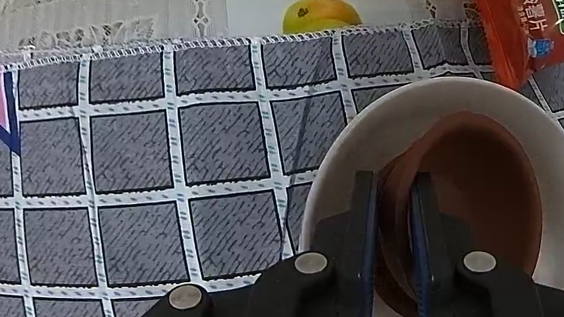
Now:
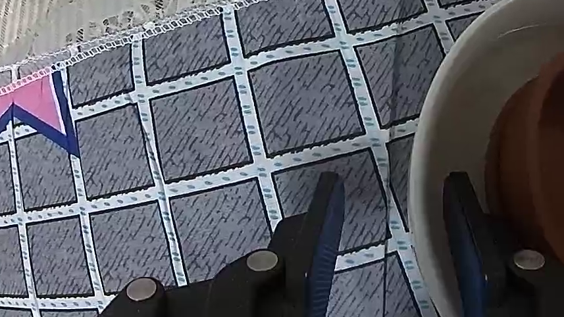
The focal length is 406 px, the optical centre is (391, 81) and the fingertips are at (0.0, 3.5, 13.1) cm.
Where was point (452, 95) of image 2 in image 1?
[345, 159]
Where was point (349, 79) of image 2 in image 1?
[262, 129]
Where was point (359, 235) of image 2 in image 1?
[257, 261]
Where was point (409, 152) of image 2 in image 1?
[305, 198]
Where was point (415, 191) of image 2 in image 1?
[305, 234]
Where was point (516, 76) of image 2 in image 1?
[405, 143]
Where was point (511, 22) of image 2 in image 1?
[400, 109]
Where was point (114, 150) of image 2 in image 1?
[53, 156]
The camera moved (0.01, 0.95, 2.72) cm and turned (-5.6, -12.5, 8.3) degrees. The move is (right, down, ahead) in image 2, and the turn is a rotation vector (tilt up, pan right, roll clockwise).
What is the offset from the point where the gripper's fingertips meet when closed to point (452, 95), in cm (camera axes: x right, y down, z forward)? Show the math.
Match in image 1: (345, 159)
Lens distortion: too large to triangulate
Depth by eye ≈ 12.0 cm
Right of the camera = (x - centre x) · depth / focal length = (452 - 391) · 12.0 / 406 = 1.8 cm
Down from the camera = (y - centre y) · depth / focal length = (95 - 81) · 12.0 / 406 = 0.4 cm
Offset = (right, down, depth) - fingertips = (1.8, 0.4, 12.0) - (0.0, 3.5, 13.1) = (1.8, -3.1, -1.1) cm
Between the fingers? no
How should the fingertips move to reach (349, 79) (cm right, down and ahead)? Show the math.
Match in image 1: (262, 129)
Lens distortion: too large to triangulate
Depth by eye ≈ 15.1 cm
Right of the camera = (x - centre x) · depth / focal length = (349 - 391) · 15.1 / 406 = -1.6 cm
Down from the camera = (y - centre y) · depth / focal length = (79 - 81) · 15.1 / 406 = -0.1 cm
Offset = (right, down, depth) - fingertips = (-1.6, -0.1, 15.1) - (0.0, 3.5, 13.1) = (-1.6, -3.6, 2.0) cm
Between the fingers? no
